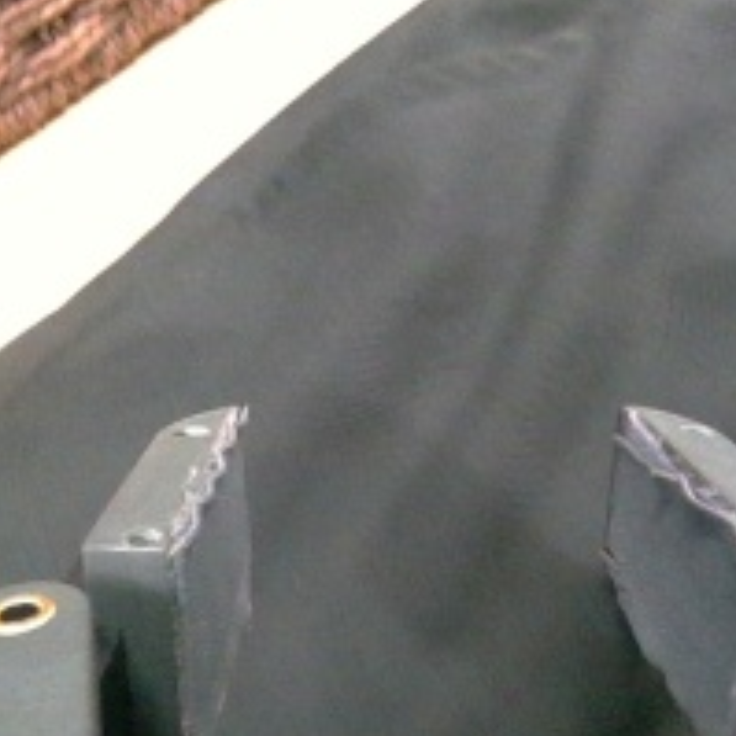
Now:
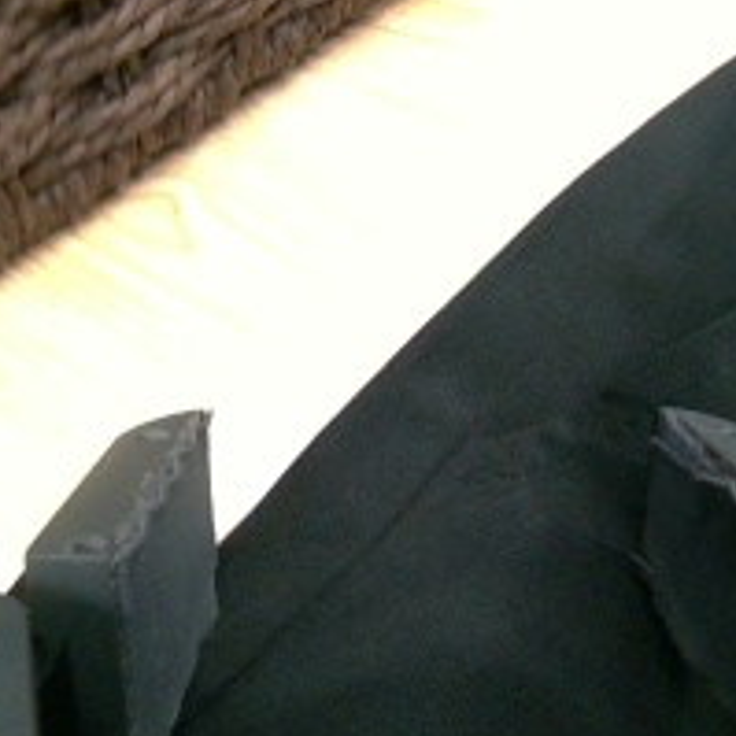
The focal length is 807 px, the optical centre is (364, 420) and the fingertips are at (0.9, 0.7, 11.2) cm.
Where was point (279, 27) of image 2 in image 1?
out of view
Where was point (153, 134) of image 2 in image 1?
[80, 70]
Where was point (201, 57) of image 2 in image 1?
[105, 18]
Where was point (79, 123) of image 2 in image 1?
[25, 64]
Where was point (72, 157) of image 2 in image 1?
[24, 85]
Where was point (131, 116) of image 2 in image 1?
[61, 58]
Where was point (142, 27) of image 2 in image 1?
out of view
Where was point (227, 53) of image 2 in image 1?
[126, 16]
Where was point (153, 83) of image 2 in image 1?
[72, 35]
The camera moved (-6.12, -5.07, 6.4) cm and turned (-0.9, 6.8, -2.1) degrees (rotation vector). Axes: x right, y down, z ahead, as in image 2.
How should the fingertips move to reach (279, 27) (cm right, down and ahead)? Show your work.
In image 1: out of view, so can't triangulate
Depth by eye ≈ 14.6 cm
Right of the camera = (x - centre x) · depth / focal length = (279 - 364) · 14.6 / 807 = -1.5 cm
Down from the camera = (y - centre y) · depth / focal length = (27 - 420) · 14.6 / 807 = -7.1 cm
Offset = (right, down, depth) - fingertips = (-1.5, -7.1, 14.6) - (0.9, 0.7, 11.2) = (-2.4, -7.8, 3.4) cm
Between the fingers? no
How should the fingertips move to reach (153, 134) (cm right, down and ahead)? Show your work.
In image 1: (80, 70)
Lens distortion: small
Corrected for the turn = (80, 70) rotated by (0.9, -6.8, 2.1) degrees = (-21, 24)
Disparity in x = -21 - 153 = -174 px
Pixels from centre = -21 - 364 = -385 px
Depth = (focal length · move right - pixels from centre · move ahead) / disparity = (807 · (-6.12) - (-385) · 6.4) / (-174) = (-4938.84 - (-2464)) / (-174) = -2474.84 / (-174) = 14.2 cm
Right of the camera = (x - centre x) · depth / focal length = (153 - 364) · 14.2 / 807 = -3.7 cm
Down from the camera = (y - centre y) · depth / focal length = (134 - 420) · 14.2 / 807 = -5.0 cm
Offset = (right, down, depth) - fingertips = (-3.7, -5.0, 14.2) - (0.9, 0.7, 11.2) = (-4.6, -5.7, 3.0) cm
Between the fingers? no
